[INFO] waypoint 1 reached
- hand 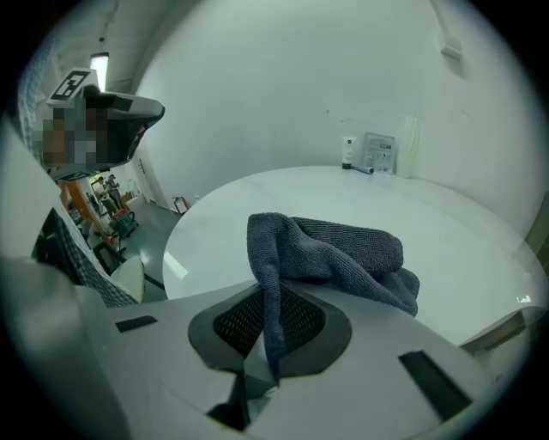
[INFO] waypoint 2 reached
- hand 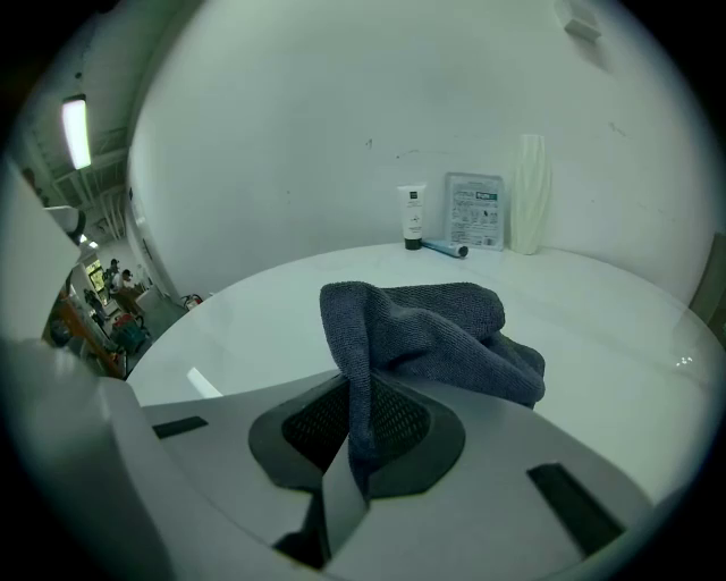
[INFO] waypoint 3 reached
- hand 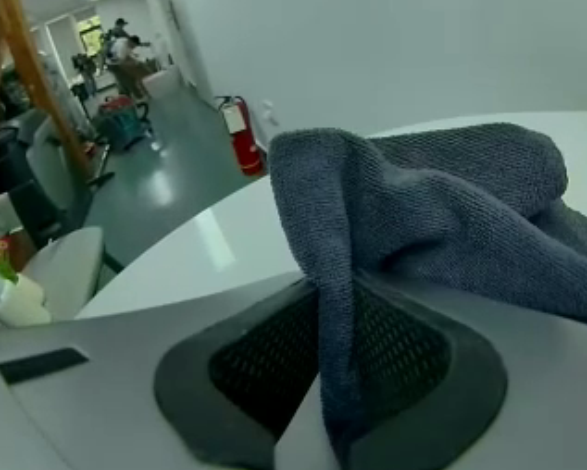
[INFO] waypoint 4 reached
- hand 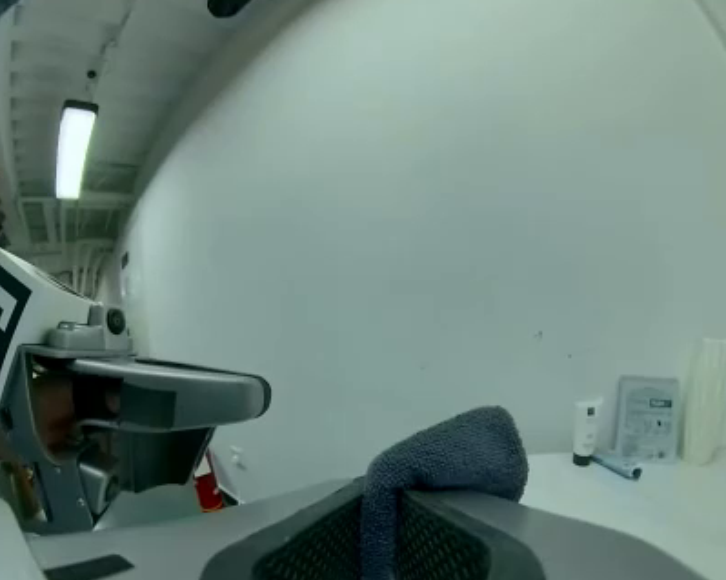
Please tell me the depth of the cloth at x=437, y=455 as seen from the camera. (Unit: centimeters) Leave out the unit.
8
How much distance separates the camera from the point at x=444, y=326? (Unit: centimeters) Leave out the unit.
55
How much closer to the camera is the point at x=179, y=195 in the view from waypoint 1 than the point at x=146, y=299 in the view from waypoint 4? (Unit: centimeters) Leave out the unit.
35
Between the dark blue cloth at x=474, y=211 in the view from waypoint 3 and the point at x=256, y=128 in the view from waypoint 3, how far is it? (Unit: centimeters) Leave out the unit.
153
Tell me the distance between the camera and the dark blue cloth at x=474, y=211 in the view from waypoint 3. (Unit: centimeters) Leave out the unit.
9
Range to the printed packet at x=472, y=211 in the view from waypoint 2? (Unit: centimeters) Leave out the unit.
27
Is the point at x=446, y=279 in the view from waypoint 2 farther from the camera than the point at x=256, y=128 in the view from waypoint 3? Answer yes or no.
No.
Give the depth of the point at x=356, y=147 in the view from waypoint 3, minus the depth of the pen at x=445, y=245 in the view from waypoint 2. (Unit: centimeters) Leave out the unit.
-17
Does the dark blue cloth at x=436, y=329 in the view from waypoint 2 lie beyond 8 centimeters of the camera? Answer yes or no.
Yes.
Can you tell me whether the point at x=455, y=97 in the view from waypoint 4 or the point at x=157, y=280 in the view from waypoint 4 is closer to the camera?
point at x=455, y=97 in the view from waypoint 4
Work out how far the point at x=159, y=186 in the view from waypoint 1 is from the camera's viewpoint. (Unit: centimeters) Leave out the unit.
173
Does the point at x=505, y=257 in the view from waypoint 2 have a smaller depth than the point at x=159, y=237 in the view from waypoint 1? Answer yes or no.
Yes.
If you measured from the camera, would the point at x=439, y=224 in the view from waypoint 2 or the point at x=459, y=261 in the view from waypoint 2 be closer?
point at x=459, y=261 in the view from waypoint 2
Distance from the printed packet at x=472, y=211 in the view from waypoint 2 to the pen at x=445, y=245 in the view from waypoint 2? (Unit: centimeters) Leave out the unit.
10
